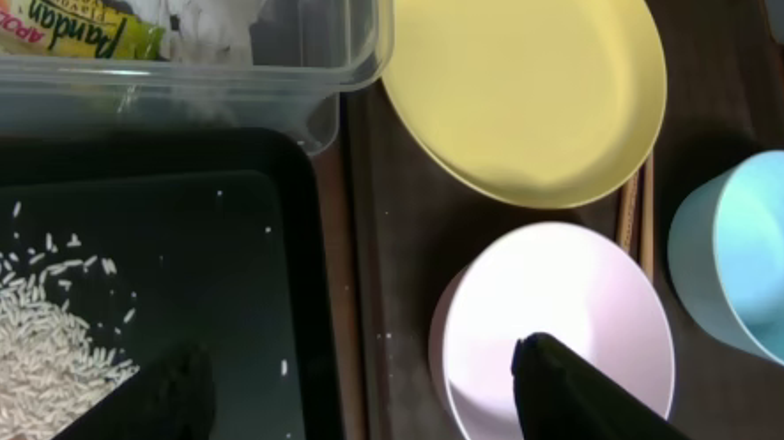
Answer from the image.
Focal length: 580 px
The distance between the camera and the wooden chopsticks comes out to 13.3 in.
